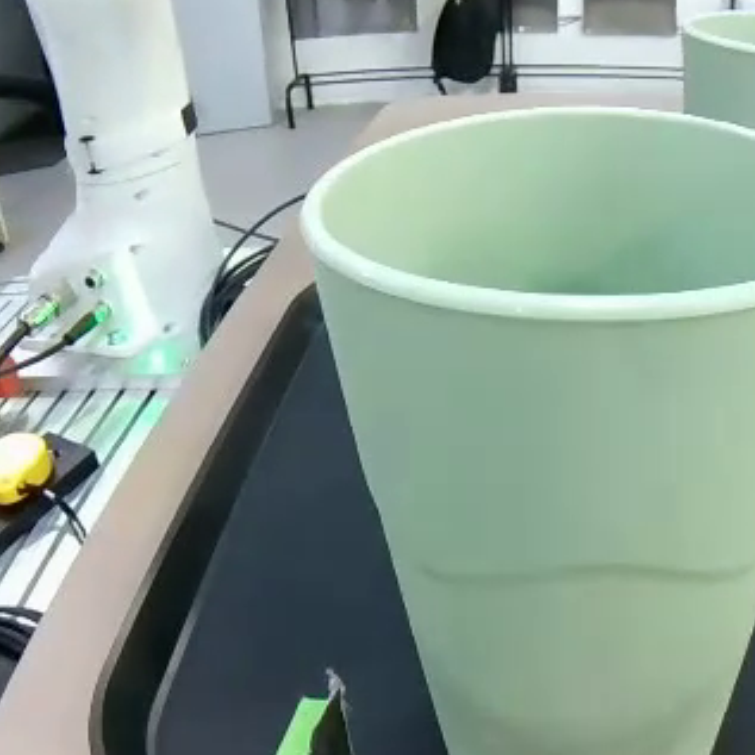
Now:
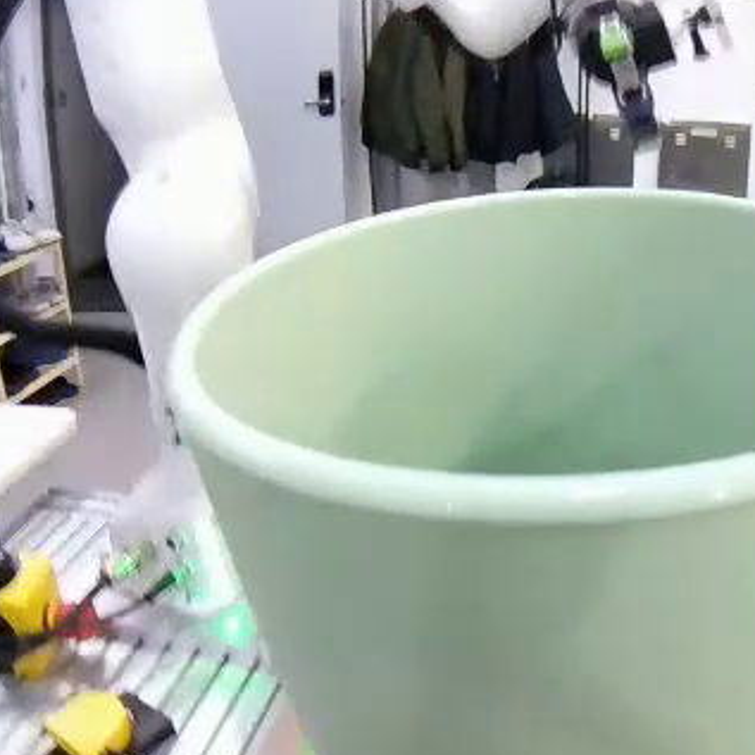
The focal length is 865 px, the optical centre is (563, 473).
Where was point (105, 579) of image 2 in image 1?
[25, 329]
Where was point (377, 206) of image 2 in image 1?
[294, 33]
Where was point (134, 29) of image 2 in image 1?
out of view
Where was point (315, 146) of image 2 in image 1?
out of view
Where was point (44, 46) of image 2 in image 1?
out of view
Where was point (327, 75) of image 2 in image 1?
out of view
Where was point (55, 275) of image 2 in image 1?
out of view
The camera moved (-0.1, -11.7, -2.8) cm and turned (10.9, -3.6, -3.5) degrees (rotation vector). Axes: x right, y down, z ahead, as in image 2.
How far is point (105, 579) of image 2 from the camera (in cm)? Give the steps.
Same point in image 1: (25, 329)
Lens distortion: too large to triangulate
Depth by eye ~ 67.3 cm
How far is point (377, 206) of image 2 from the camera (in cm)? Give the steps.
Same point in image 1: (294, 33)
Lens distortion: too large to triangulate
Depth by eye ~ 410.8 cm
